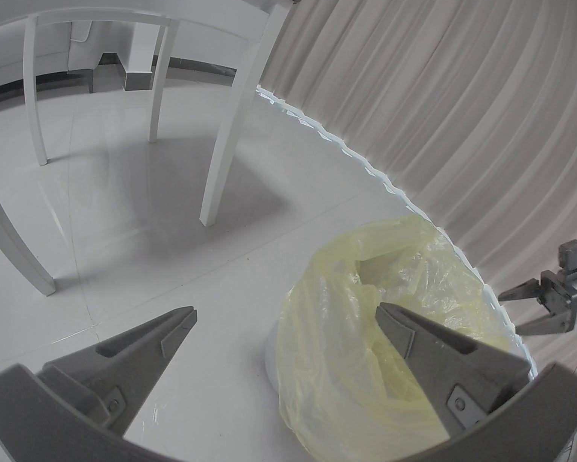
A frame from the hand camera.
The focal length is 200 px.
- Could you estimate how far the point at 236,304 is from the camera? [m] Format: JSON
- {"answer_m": 0.335}
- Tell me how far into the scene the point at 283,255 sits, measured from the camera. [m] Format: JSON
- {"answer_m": 0.457}
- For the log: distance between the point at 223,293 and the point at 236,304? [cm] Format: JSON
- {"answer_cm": 3.1}
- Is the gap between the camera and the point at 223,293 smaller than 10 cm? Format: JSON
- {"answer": false}
